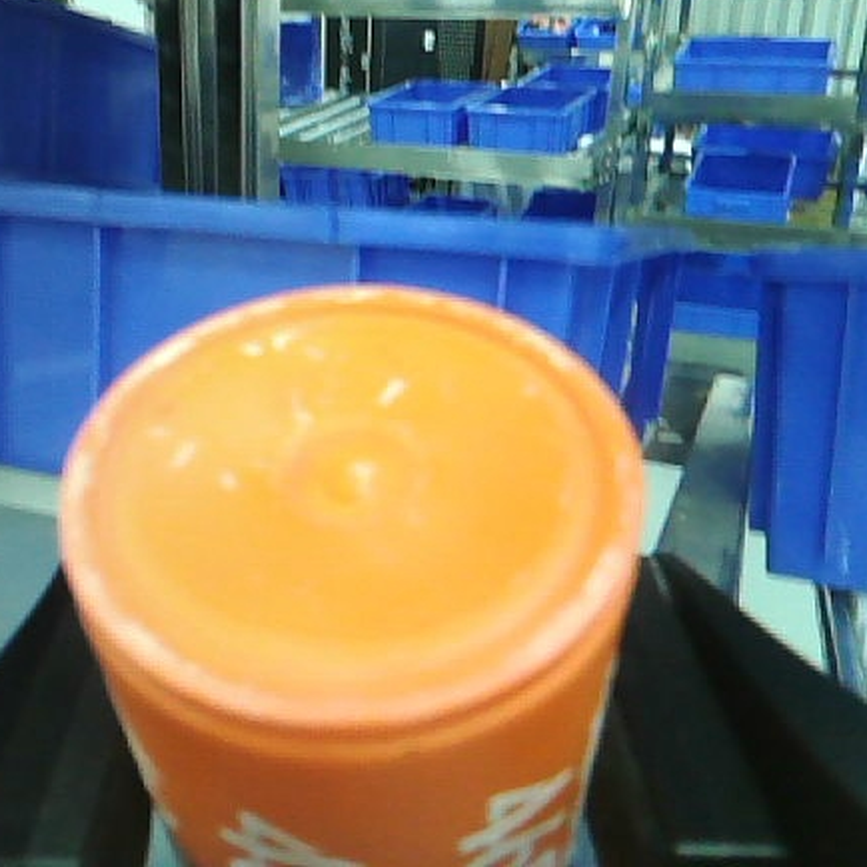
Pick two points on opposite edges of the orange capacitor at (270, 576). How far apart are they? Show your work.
Physical size ≈ 4.3 cm
Endpoints: (68, 576), (638, 576)
Size in the image = 638 - 68 = 570 px
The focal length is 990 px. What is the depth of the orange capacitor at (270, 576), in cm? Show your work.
Depth = focal length * physical size / size in the image = 990 * 4.3 / 570 = 7.5 cm
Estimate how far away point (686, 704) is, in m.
0.084
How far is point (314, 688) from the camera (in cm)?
6.8
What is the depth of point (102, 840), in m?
0.078
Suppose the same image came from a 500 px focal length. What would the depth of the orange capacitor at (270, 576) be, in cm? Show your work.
Depth = focal length * physical size / size in the image = 500 * 4.3 / 570 = 3.8 cm
